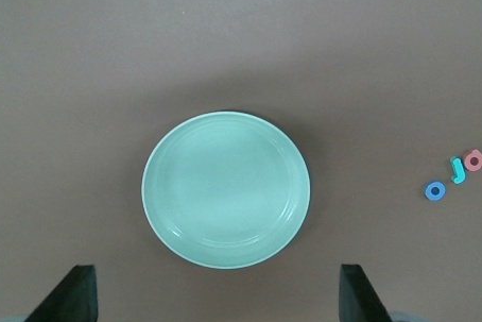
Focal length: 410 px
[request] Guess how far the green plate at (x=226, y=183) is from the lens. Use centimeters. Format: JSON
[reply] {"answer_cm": 51}
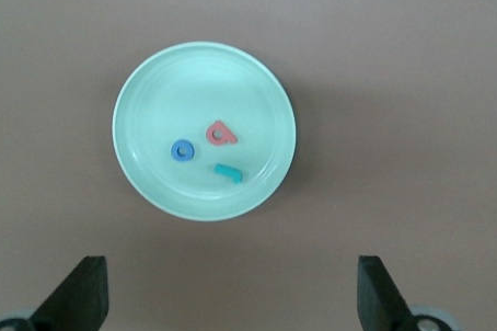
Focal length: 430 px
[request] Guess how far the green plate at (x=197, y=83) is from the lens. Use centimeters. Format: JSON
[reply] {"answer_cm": 47}
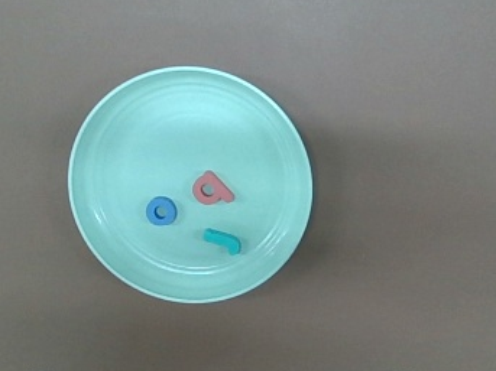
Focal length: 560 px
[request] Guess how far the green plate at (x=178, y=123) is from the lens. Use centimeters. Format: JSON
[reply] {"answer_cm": 47}
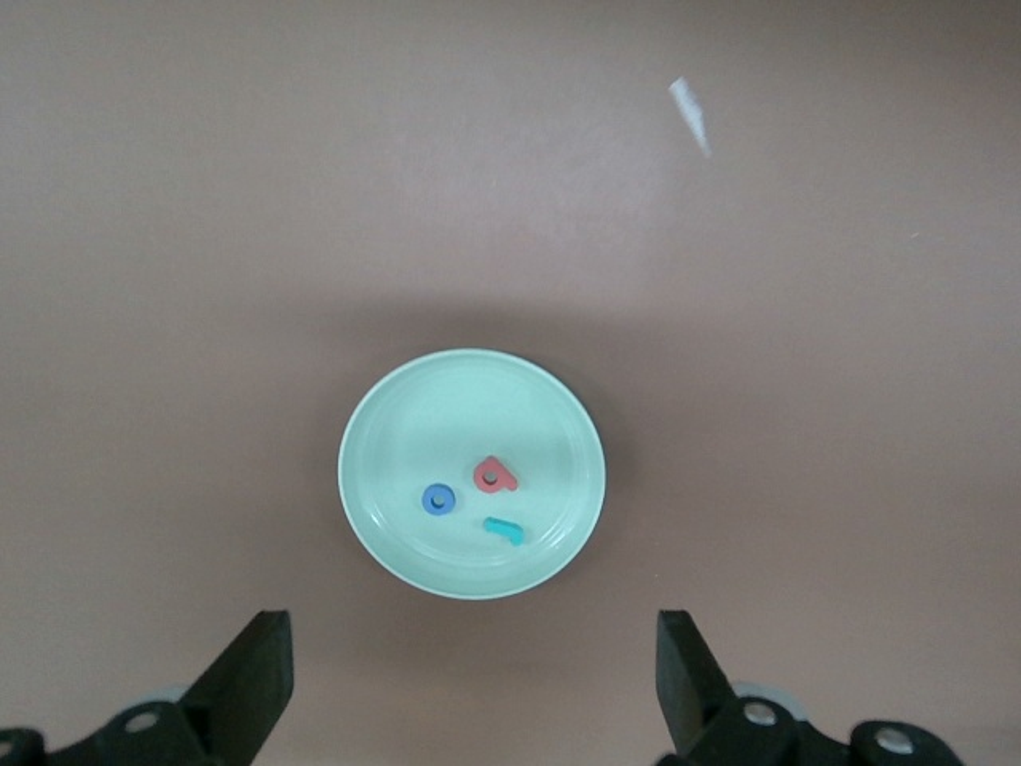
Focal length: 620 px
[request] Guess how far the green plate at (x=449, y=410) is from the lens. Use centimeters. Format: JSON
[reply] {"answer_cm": 47}
